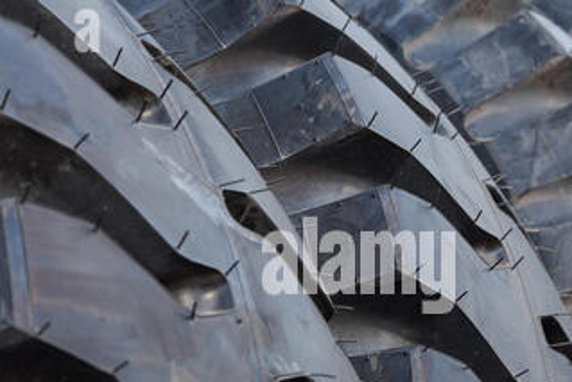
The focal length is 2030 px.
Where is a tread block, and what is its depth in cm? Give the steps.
Location: (293, 113)
Endpoints: (234, 131), (348, 94)
Apparent span = √((348 − 234)² + (131 − 94)²) = 120 px
True span ≈ 12.0 cm
Depth = focal length × true span / apparent span = 2030 × 12.0 / 120 = 203.0 cm
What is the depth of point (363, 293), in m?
1.905
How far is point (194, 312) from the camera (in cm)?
161.4
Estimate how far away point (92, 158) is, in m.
1.617
